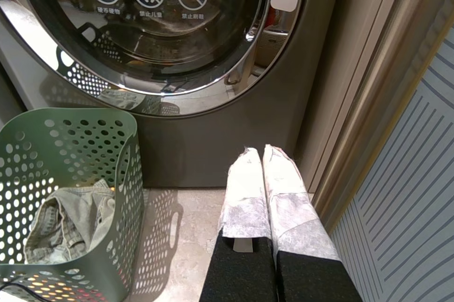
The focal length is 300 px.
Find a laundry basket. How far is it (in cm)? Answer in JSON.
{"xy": [61, 147], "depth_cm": 72.1}
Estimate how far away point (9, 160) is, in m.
0.623
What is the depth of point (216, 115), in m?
0.672
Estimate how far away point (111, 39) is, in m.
0.551
